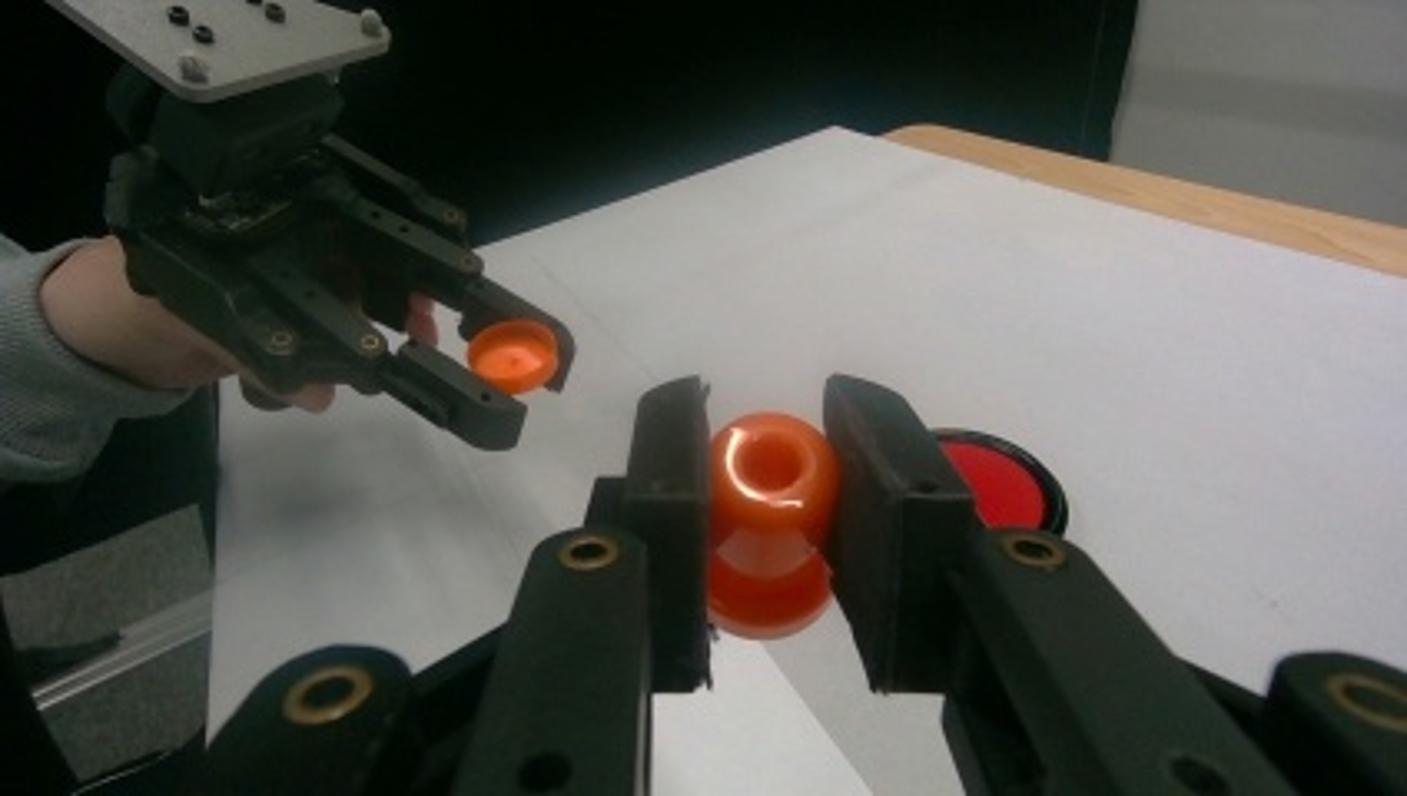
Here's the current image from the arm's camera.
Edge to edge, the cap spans one inch.
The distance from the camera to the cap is nine inches.
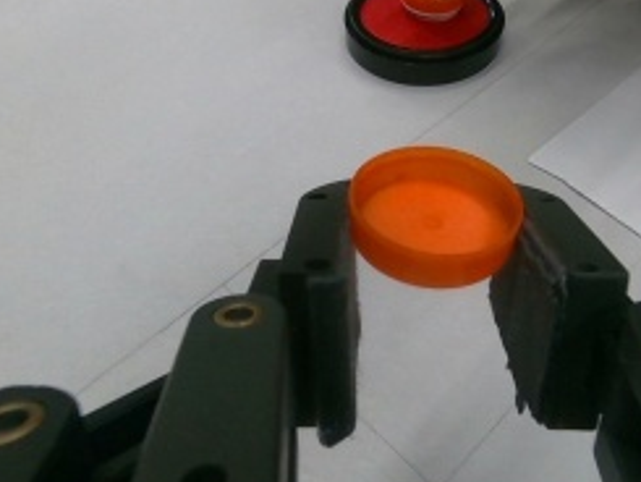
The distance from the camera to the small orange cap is four inches.
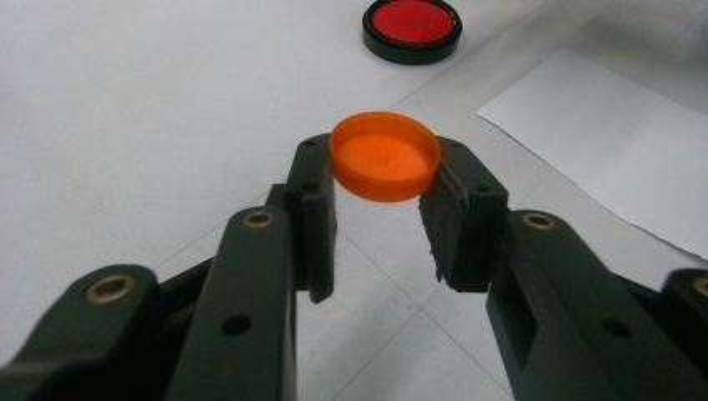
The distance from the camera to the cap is four inches.
